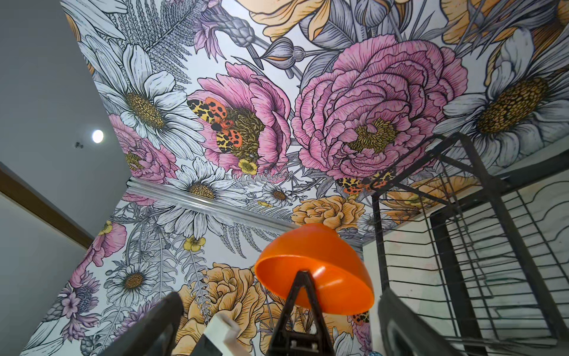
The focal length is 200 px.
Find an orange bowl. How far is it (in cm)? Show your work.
Pixel: (311, 249)
Edges: (265, 248), (372, 285)
Apparent span = √((372 − 265)² + (285 − 248)²) = 113 px
Actual span ≈ 9.4 cm
Distance = focal length × actual span / apparent span = 200 × 9.4 / 113 = 16.6 cm
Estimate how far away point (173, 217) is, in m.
0.720
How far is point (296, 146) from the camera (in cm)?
50.9
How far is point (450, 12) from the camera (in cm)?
27.9
